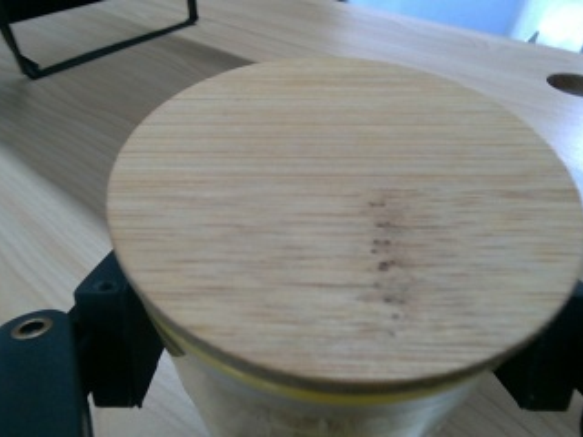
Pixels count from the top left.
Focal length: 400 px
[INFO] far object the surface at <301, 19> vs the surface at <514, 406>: the surface at <301, 19>
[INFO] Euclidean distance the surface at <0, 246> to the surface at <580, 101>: 0.42 m
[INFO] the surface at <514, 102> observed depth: 0.32 m
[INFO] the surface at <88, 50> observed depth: 0.39 m
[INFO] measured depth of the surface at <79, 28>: 0.44 m
